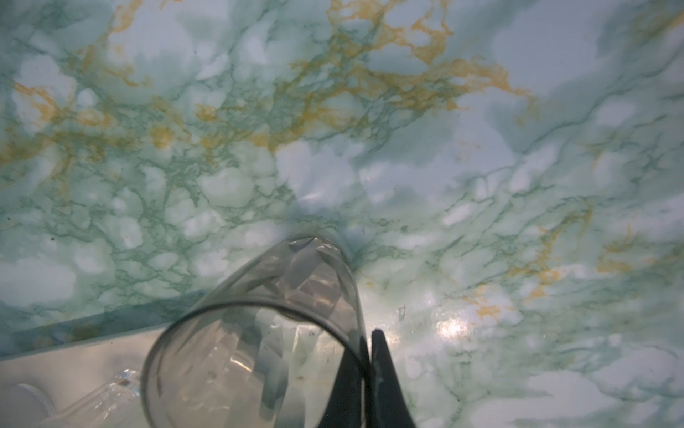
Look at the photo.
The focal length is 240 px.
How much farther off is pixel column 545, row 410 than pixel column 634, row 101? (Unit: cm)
3.2 cm.

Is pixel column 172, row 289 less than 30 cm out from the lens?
Yes

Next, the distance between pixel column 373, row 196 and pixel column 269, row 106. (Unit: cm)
It's about 8.0 cm.

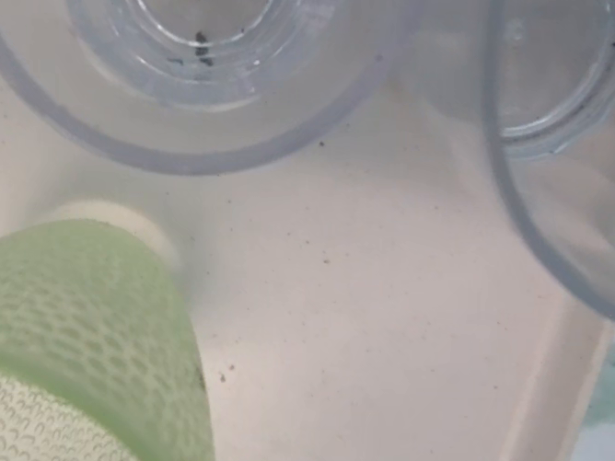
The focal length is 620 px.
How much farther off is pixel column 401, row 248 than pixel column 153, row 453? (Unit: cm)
9.0 cm.

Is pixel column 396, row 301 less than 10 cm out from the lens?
No

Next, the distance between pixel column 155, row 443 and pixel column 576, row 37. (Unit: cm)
It's about 13.3 cm.

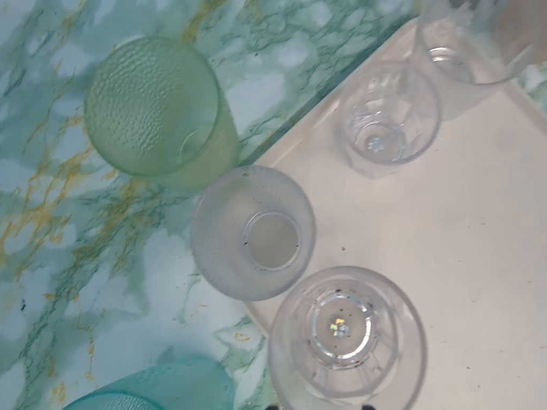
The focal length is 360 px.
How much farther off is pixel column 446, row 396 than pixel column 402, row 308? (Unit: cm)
6.5 cm.

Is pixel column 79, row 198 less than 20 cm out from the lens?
No

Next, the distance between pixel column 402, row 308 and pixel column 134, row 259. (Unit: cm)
It's about 21.7 cm.

